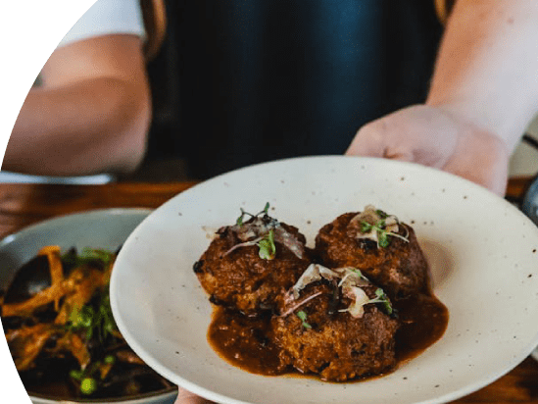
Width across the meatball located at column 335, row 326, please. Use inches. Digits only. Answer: 2.7
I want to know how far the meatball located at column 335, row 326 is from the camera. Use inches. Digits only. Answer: 22.8
